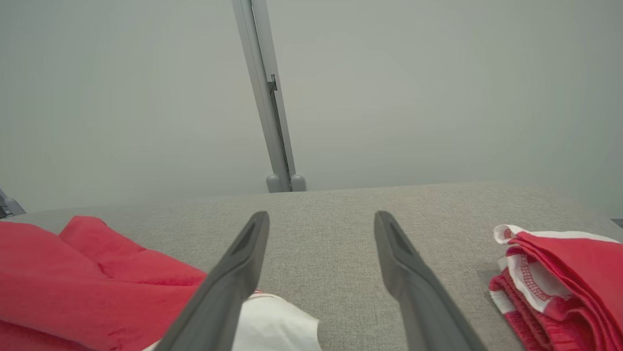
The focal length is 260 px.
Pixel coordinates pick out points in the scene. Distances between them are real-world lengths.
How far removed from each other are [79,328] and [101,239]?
15.4 centimetres

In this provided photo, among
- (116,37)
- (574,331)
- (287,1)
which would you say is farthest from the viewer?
(116,37)

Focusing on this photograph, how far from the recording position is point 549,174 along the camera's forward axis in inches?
25.26

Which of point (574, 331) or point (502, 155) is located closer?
point (574, 331)

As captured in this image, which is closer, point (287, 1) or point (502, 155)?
point (287, 1)

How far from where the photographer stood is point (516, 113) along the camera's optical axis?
58.8 cm

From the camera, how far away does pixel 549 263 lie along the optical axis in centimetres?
16.1

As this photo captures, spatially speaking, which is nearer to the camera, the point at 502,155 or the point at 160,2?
the point at 160,2

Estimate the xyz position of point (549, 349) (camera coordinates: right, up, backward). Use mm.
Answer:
(156, -113, -151)

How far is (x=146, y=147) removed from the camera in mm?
756

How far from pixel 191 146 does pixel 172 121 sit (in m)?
0.080

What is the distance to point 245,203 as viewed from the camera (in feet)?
1.349

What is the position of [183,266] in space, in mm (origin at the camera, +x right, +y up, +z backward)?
(-133, -94, -264)

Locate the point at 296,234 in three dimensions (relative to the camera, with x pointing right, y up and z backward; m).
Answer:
(-0.019, -0.073, -0.314)

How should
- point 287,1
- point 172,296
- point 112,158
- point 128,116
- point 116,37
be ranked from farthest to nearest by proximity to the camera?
point 112,158, point 128,116, point 116,37, point 287,1, point 172,296

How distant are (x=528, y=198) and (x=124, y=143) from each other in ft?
3.085

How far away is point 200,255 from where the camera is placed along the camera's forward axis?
299mm

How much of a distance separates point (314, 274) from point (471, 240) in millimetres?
176

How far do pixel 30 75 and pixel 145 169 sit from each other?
36.5cm

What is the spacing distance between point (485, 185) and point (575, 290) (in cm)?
27.0

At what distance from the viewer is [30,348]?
190 millimetres

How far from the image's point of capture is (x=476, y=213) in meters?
0.319

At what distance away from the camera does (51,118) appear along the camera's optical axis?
28.94 inches
